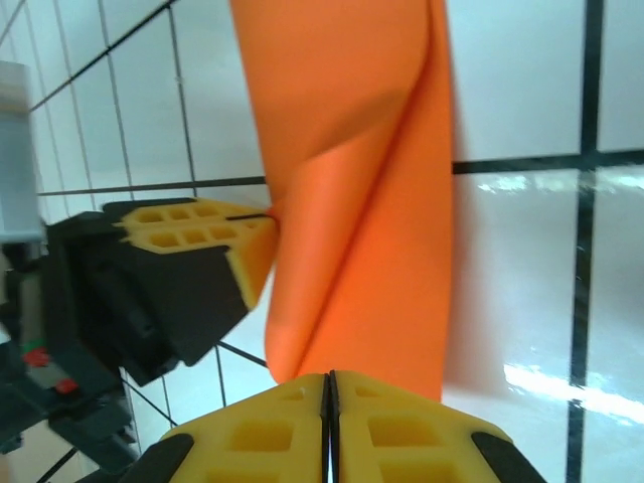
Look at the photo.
Q1. In three-dimensional space, how far apart are the spot at column 459, row 208 and the spot at column 174, row 48? Answer in inches. Return JSON.
A1. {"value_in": 7.4}

Q2. Identify whichever of the spot at column 43, row 339 and the spot at column 306, row 53 lies farther from the camera. Return JSON.
A2. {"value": "spot at column 306, row 53"}

Q3. Estimate, in the real 3D scene, the distance from the spot at column 429, row 379 to the spot at column 43, row 339. Answer in inches. Return JSON.
A3. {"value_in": 4.9}

Q4. From the spot at column 133, row 339, how far is the spot at column 350, row 136? Answer in inches. Return JSON.
A4. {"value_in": 4.4}

Q5. Tell me how far into the scene the spot at column 174, row 48 sits, measured from the camera. Answer in inches. Return JSON.
A5. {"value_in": 8.8}

